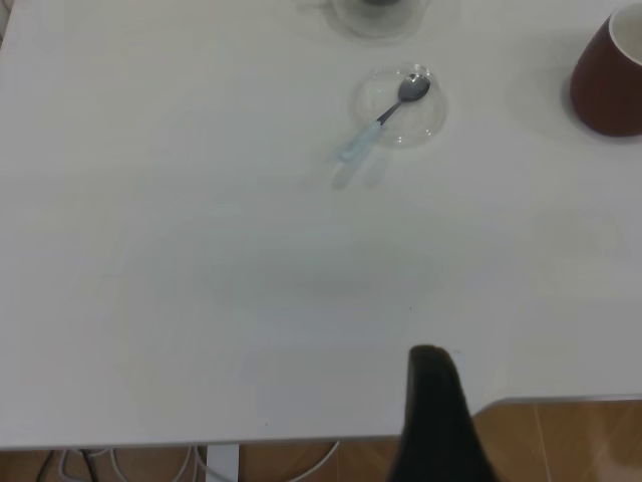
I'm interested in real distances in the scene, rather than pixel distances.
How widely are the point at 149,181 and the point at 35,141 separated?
4.53 inches

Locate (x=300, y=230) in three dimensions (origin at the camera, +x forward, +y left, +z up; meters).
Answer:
(0.523, 0.024, 0.015)

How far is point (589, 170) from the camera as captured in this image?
548 mm

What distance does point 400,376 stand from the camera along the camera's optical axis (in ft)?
1.54

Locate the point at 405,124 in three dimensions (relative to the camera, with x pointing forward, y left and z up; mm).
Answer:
(569, -72, 115)

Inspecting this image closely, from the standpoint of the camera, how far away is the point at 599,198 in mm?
536

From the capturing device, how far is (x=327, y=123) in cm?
57.0

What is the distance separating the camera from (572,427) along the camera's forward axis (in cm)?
126.7

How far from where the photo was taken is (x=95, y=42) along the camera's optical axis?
1.998 ft

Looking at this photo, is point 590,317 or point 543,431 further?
point 543,431

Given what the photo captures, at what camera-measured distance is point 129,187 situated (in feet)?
1.77

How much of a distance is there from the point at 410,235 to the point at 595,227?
156 mm

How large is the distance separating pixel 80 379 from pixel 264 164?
23.2 cm

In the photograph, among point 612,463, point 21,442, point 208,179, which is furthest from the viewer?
point 612,463

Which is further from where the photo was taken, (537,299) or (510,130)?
(510,130)

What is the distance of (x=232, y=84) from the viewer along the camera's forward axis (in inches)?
23.13

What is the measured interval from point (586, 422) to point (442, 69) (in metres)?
0.95

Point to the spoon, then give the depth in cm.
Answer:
(386, 114), 57.1 cm
